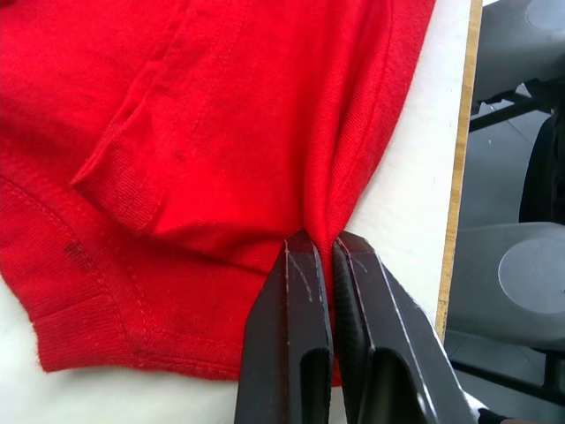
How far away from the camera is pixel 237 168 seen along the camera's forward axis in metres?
0.108

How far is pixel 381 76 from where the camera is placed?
112mm

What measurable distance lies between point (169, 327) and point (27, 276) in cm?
4.1

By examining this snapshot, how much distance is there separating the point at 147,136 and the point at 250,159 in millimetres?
31

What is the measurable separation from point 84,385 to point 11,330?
0.028m

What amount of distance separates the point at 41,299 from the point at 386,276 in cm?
8.7

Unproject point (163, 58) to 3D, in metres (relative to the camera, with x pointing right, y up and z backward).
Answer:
(-0.040, 0.052, -0.117)

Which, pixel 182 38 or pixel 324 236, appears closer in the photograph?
pixel 324 236

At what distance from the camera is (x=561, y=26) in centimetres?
31.1

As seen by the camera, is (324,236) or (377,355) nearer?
(377,355)

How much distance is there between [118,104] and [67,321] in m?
0.066

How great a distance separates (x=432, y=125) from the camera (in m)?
0.126

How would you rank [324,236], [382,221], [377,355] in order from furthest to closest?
[382,221] > [324,236] > [377,355]

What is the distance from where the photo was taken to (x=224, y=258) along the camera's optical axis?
0.313ft

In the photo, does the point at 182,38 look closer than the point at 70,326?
No

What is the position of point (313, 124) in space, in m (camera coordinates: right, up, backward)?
(0.009, 0.026, -0.103)

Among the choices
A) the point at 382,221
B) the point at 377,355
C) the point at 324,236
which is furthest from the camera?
the point at 382,221

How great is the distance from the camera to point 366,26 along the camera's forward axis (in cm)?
12.3

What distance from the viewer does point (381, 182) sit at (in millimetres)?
118

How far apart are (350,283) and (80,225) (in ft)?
0.238

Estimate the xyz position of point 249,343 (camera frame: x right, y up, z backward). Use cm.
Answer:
(-0.6, -2.4, -6.2)

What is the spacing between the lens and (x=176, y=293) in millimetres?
92

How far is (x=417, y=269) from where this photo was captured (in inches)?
4.40
